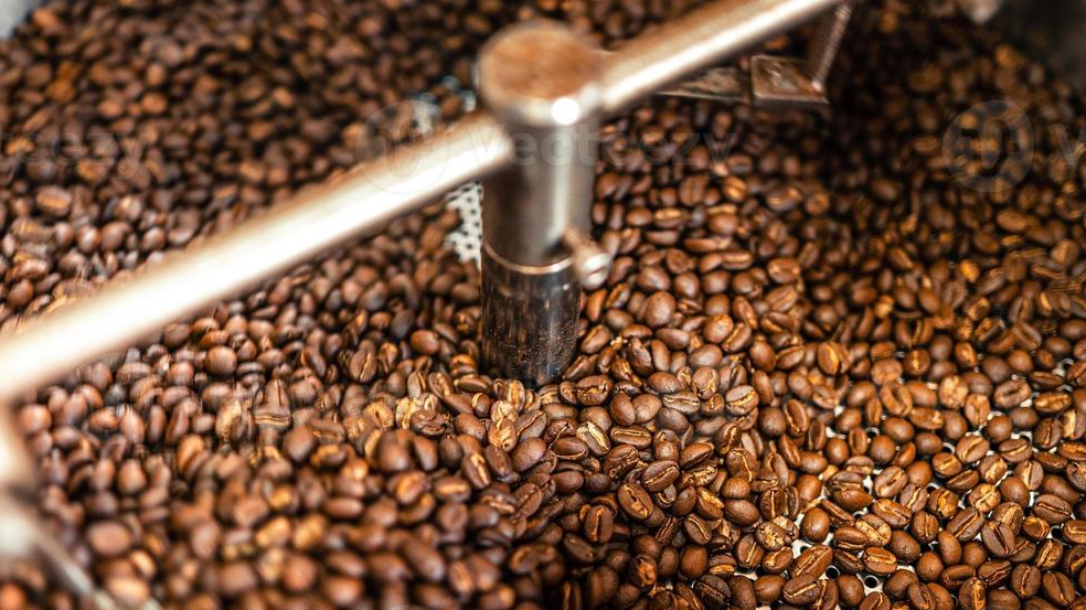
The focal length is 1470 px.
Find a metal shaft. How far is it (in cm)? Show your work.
Position in the image: (539, 196)
Endpoints: (525, 381), (547, 21)
Size in pixels = √((547 − 525)² + (381 − 21)²) = 361 px
Real size ≈ 9.9 cm
Depth = focal length × real size / size in pixels = 1470 × 9.9 / 361 = 40.3 cm
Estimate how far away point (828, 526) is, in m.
0.469
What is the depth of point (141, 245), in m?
0.498
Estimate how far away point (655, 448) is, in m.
0.464
